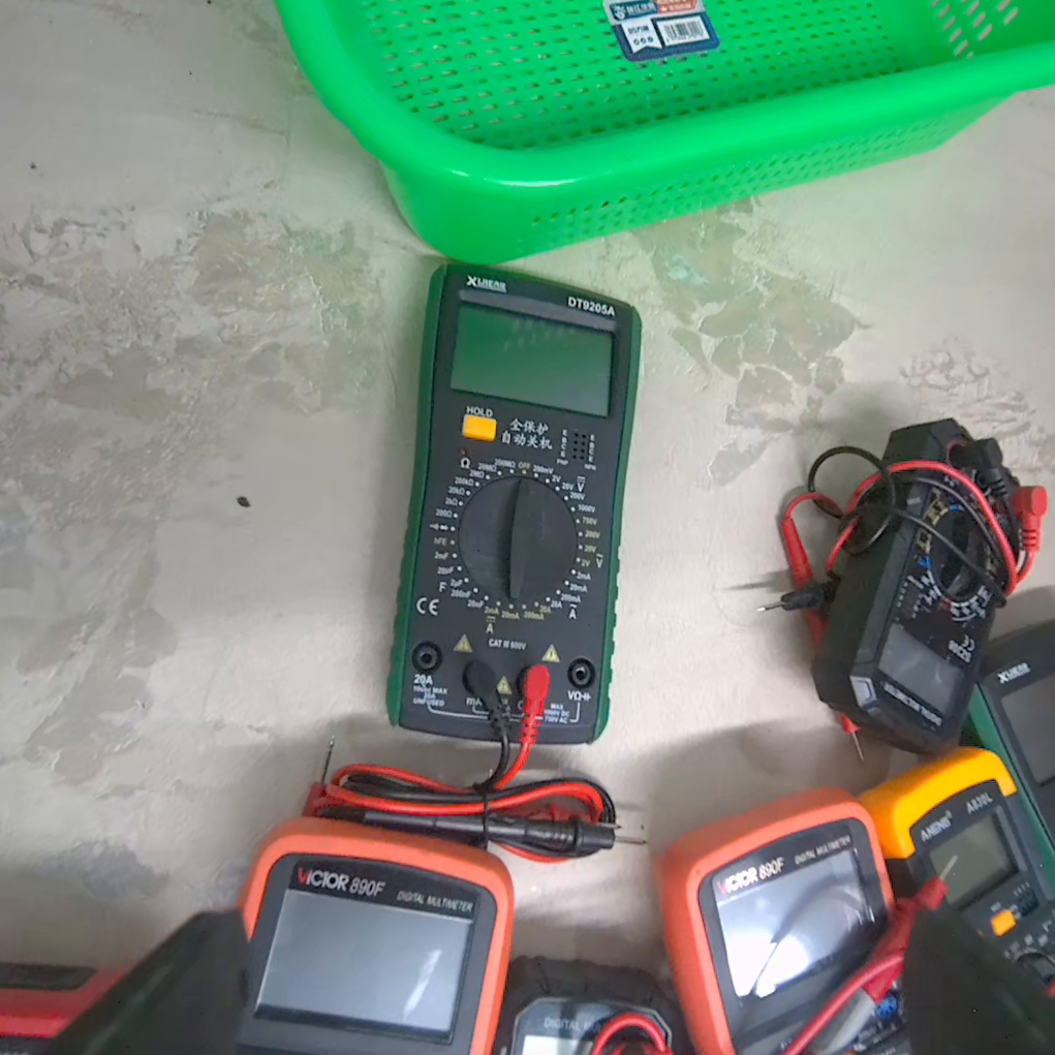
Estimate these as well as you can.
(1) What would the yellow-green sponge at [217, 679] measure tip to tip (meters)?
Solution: Yellow-green sponge not visible
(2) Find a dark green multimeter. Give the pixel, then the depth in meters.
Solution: [517, 510], 0.252 metres
